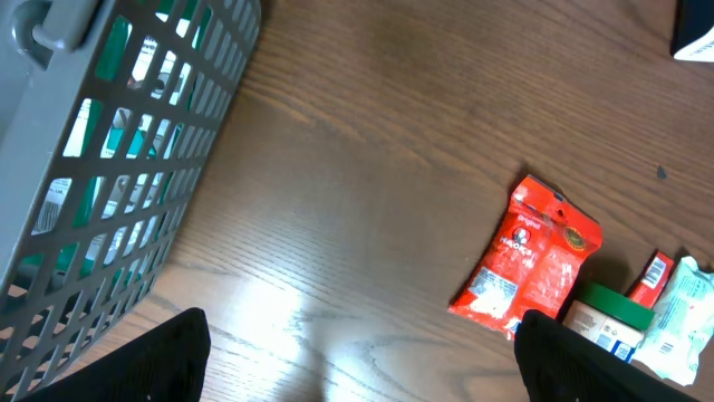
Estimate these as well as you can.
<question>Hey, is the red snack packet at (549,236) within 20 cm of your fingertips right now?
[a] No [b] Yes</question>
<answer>[a] No</answer>
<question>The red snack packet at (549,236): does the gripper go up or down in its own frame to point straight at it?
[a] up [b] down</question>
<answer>[b] down</answer>
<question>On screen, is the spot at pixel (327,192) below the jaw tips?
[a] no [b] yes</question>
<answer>[a] no</answer>
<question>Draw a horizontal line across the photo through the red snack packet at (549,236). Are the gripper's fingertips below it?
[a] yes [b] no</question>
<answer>[a] yes</answer>
